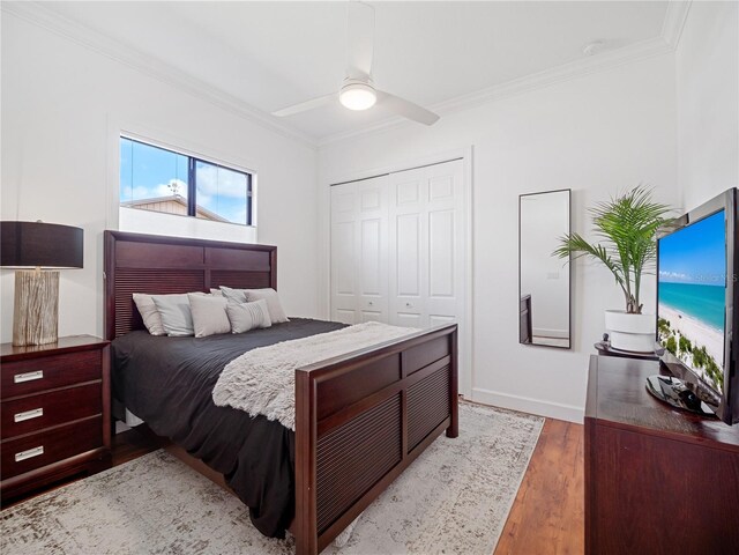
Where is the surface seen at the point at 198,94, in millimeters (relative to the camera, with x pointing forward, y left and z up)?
(3363, 1637, 1747)

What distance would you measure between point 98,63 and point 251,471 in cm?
318

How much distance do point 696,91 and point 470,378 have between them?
270 centimetres

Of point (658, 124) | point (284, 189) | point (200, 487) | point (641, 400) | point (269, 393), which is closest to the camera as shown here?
point (641, 400)

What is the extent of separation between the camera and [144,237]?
2938mm

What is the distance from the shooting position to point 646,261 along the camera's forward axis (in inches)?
104

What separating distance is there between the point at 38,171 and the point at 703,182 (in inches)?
164

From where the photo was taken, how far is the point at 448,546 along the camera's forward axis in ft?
5.31

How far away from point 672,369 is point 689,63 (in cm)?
211

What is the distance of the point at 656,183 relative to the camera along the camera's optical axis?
271cm

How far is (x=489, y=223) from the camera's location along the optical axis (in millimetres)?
3428

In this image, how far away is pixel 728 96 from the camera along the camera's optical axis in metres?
1.58

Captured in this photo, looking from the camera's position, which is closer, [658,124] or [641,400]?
[641,400]

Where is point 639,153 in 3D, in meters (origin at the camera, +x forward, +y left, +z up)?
(2.76, -2.12, 0.97)

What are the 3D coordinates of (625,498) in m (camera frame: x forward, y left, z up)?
(1.04, -0.75, -0.65)

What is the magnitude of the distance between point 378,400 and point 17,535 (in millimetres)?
1811

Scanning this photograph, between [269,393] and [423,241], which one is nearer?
[269,393]

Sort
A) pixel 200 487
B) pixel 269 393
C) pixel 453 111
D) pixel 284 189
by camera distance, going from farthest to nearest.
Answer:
pixel 284 189
pixel 453 111
pixel 200 487
pixel 269 393

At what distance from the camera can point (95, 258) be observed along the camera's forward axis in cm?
271

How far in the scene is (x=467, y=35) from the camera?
2.63 m

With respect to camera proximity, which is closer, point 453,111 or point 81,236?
point 81,236

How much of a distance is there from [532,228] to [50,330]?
368 cm

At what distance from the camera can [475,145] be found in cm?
352
